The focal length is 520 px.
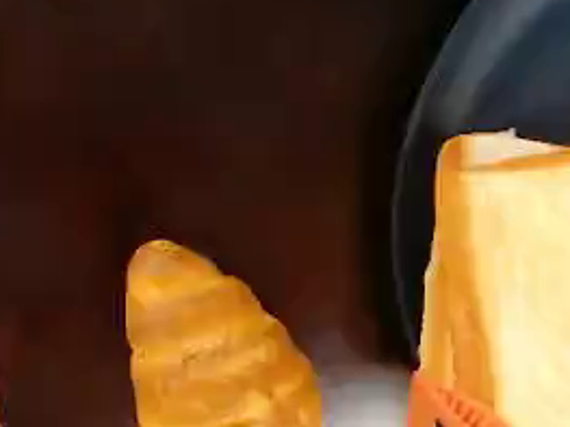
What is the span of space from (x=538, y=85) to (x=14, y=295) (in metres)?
0.225

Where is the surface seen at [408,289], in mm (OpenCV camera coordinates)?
(48, 31, 212)

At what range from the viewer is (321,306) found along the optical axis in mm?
222

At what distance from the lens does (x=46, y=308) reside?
0.611 feet

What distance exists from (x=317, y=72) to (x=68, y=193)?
10.6cm

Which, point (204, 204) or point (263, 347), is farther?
point (204, 204)

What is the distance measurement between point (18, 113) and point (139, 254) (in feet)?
0.220

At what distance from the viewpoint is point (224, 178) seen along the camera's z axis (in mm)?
203

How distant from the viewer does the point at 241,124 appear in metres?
0.203

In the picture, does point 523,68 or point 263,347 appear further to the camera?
point 523,68

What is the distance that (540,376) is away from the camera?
0.191m

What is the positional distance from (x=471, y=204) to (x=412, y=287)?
45 mm

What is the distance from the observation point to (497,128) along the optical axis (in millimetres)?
229

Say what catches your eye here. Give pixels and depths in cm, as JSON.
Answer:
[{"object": "croissant", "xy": [226, 410], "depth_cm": 16.7}, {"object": "black plate", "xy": [562, 46], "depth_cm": 23.2}]

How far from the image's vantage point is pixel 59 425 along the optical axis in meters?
0.192

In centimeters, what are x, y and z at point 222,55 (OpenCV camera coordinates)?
(-2.4, -5.8, 19.8)

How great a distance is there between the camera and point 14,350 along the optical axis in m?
0.184

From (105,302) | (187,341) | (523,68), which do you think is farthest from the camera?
(523,68)
